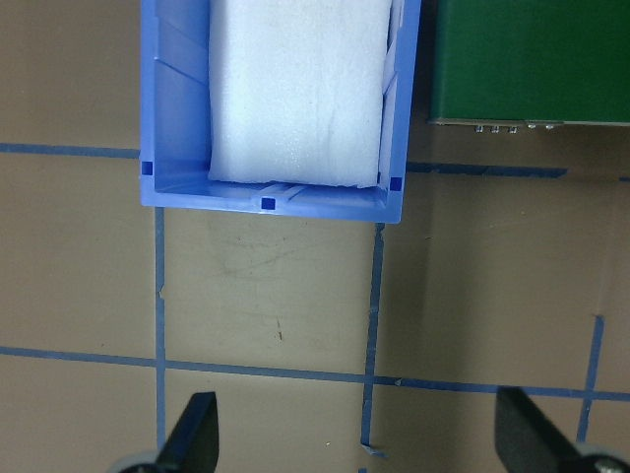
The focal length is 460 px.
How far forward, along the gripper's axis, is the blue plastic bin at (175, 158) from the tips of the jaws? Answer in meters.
0.24 m.
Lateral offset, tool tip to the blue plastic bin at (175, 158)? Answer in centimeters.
Left: 13 cm.
